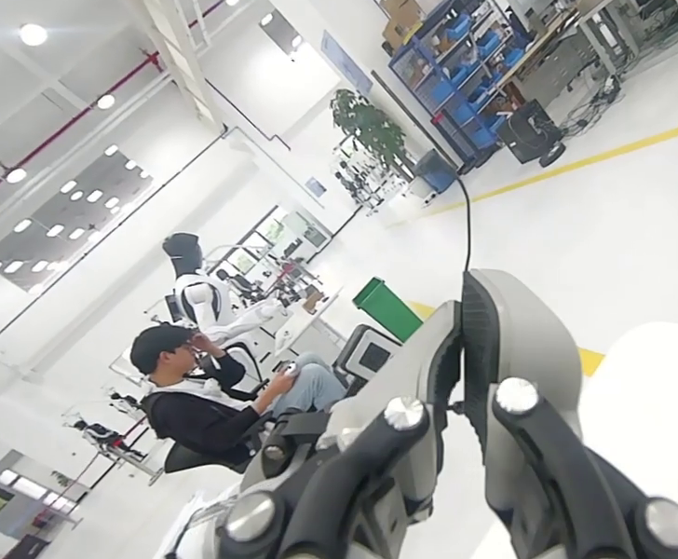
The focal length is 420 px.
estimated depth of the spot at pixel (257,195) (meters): 7.392
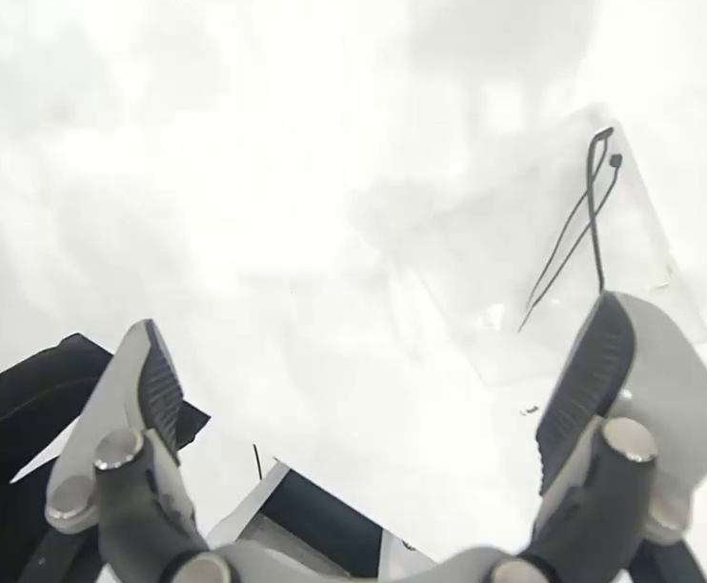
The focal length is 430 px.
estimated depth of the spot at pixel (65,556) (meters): 0.075
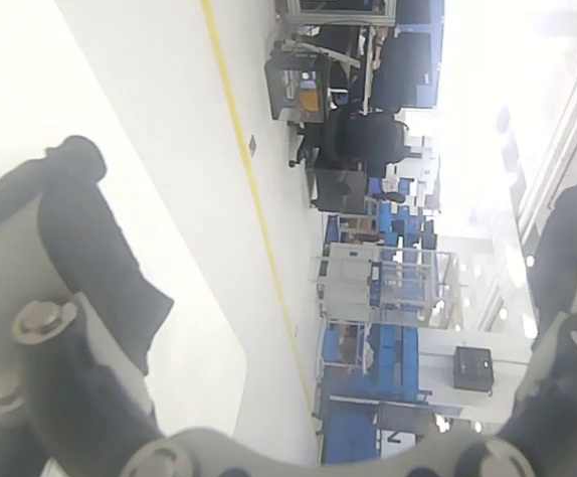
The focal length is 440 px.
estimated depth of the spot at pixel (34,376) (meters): 0.080
